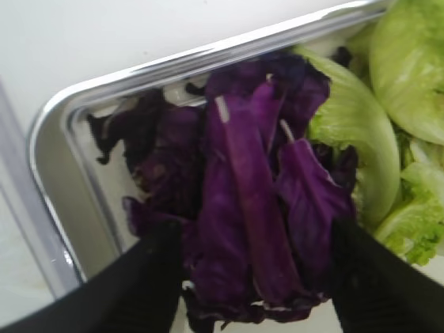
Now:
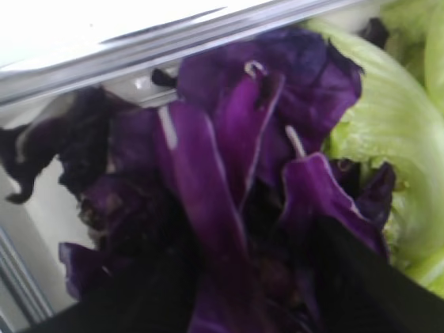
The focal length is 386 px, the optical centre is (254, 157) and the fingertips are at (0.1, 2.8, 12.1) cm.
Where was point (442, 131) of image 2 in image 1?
[384, 120]
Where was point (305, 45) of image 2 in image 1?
[291, 63]
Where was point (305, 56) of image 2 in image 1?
[291, 71]
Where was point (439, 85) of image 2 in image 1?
[380, 89]
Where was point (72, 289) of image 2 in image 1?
[132, 228]
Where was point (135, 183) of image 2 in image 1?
[175, 155]
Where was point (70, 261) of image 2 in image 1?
[130, 208]
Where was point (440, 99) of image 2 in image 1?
[382, 98]
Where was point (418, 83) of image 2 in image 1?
[368, 89]
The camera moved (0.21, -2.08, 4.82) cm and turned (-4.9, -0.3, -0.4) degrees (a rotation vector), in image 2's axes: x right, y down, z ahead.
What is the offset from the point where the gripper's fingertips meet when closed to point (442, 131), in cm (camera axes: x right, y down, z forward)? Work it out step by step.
In image 1: (384, 120)
Lens distortion: small
Without the rotation = (384, 120) rotated by (4.9, 0.3, 0.4) degrees = (388, 87)
Disparity in x = 388 - 442 = -54 px
Pixels from centre = 388 - 254 = 134 px
Depth = (focal length · move right - pixels from centre · move ahead) / disparity = (386 · 0.21 - 134 · 4.82) / (-54) = (81.06 - 645.88) / (-54) = -564.82 / (-54) = 10.5 cm
Right of the camera = (x - centre x) · depth / focal length = (442 - 254) · 10.5 / 386 = 5.1 cm
Down from the camera = (y - centre y) · depth / focal length = (131 - 157) · 10.5 / 386 = -0.7 cm
From the fingertips = (right, down, depth) - fingertips = (5.1, -0.7, 10.5) - (0.1, 2.8, 12.1) = (5.0, -3.5, -1.6) cm
Between the fingers? no
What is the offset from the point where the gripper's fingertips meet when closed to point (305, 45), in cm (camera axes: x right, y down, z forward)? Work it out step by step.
In image 1: (291, 63)
Lens distortion: small
Without the rotation = (291, 63) rotated by (4.9, 0.3, 0.4) degrees = (295, 27)
Disparity in y = 27 - 45 = -18 px
Pixels from centre = 27 - 157 = -130 px
Depth = (focal length · move down - pixels from centre · move ahead) / disparity = (386 · (-2.08) - (-130) · 4.82) / (-18) = (-802.88 - (-626.6)) / (-18) = -176.28 / (-18) = 9.8 cm
Right of the camera = (x - centre x) · depth / focal length = (305 - 254) · 9.8 / 386 = 1.3 cm
Down from the camera = (y - centre y) · depth / focal length = (45 - 157) · 9.8 / 386 = -2.8 cm
From the fingertips = (right, down, depth) - fingertips = (1.3, -2.8, 9.8) - (0.1, 2.8, 12.1) = (1.2, -5.6, -2.3) cm
Between the fingers? no
